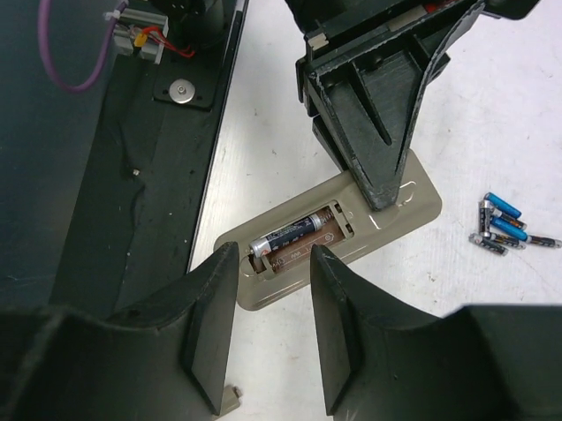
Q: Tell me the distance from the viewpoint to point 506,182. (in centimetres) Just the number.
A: 41.1
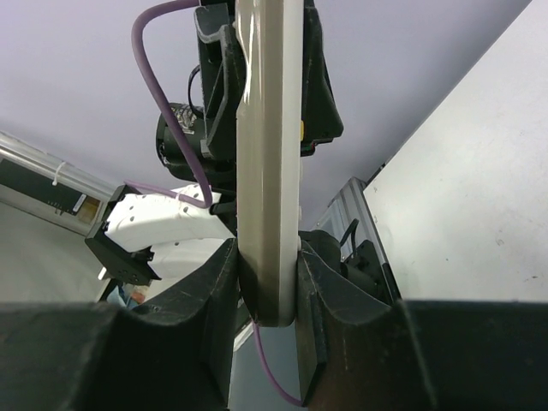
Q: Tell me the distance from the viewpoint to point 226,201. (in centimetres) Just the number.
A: 34.8
